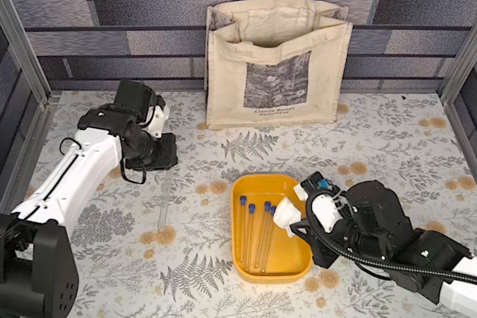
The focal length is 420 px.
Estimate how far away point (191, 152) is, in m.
1.105
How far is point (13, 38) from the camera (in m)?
1.093
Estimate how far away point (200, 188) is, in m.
1.033
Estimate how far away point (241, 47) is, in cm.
92.7
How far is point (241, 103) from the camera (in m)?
1.087
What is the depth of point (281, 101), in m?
1.080
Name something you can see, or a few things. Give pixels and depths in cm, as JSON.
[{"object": "beige canvas tote bag", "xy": [268, 61], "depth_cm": 94.9}]
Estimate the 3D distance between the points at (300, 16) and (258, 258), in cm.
59.8
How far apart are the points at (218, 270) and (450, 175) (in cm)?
62.8
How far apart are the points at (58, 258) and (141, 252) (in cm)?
47.8
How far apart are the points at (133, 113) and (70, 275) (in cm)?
28.4
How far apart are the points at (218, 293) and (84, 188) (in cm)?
45.2
